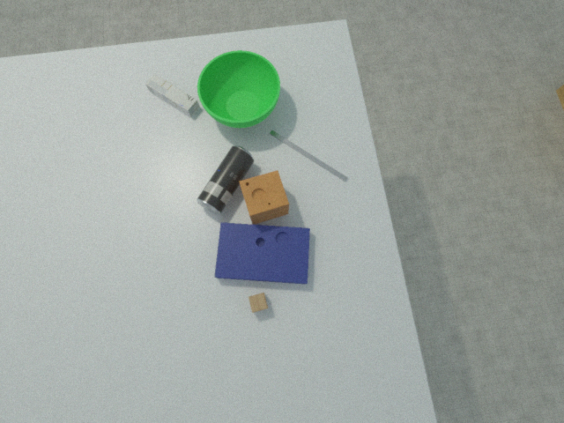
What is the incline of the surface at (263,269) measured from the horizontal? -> 0°
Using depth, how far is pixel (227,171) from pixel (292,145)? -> 15 centimetres
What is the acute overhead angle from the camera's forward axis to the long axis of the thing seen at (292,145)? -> 56°
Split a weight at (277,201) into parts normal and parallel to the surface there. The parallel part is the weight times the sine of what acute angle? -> 1°
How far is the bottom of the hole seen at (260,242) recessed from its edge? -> 1 centimetre
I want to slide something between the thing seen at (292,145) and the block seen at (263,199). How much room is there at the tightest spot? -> 8 centimetres
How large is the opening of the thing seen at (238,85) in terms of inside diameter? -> 15 centimetres
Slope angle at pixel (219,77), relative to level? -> 57°
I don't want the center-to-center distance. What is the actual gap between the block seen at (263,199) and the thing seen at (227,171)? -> 1 centimetre
